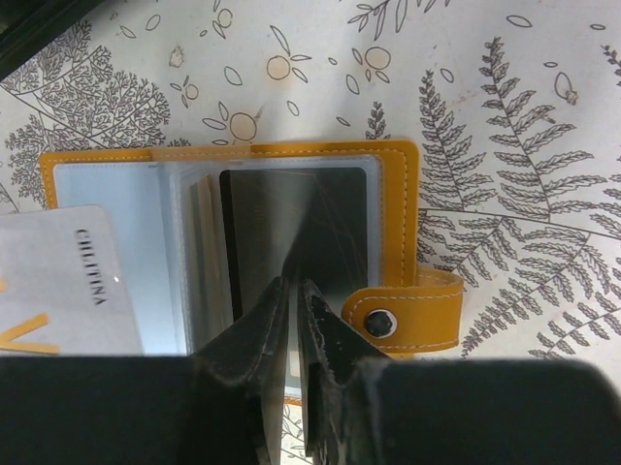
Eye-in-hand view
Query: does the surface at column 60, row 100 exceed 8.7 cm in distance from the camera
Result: Yes
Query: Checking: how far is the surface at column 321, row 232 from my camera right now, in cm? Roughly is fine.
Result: The surface at column 321, row 232 sits about 15 cm away.
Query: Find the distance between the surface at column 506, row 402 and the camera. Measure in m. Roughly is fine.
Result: Looks like 0.03 m.
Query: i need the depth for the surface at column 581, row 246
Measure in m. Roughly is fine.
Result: Maybe 0.13 m.
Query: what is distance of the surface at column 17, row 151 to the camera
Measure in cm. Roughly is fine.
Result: It's about 19 cm away.
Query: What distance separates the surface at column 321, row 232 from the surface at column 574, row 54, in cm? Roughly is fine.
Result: ~9 cm
